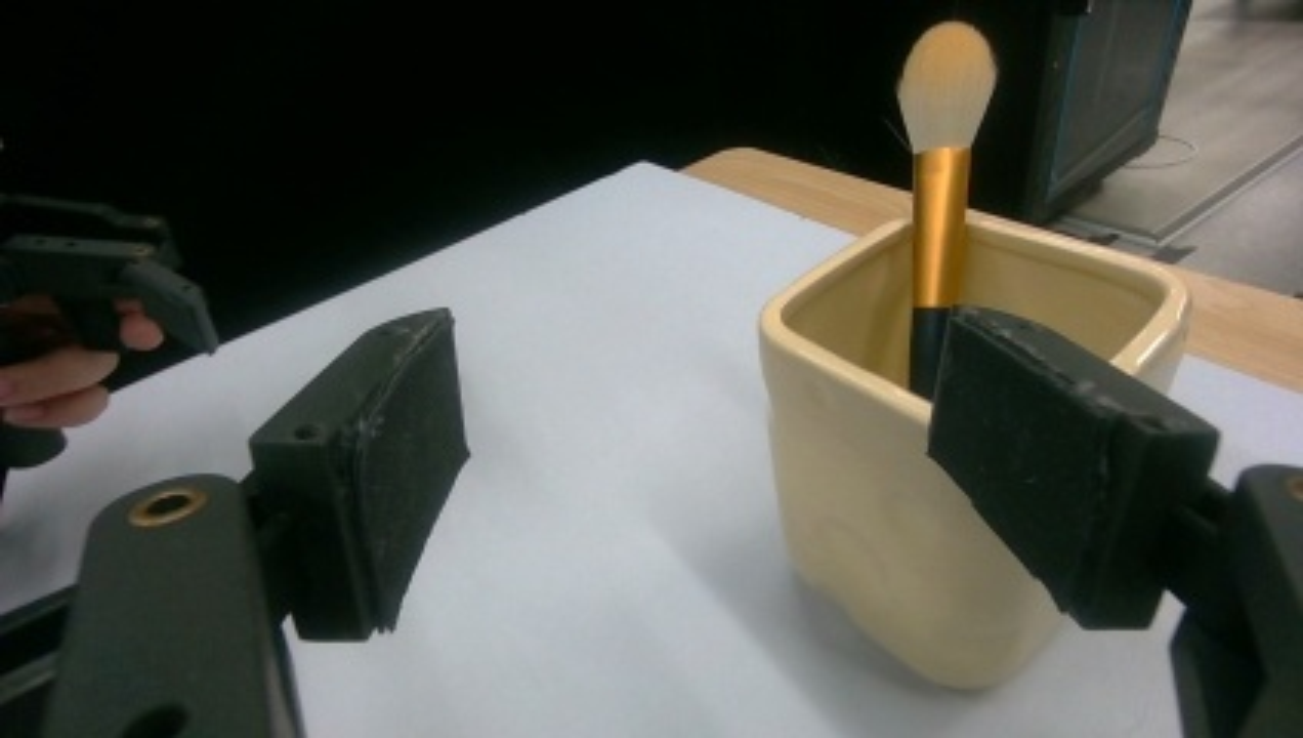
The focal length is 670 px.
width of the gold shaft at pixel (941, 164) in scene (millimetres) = 15
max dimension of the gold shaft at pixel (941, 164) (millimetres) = 46
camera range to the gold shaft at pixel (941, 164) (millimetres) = 194
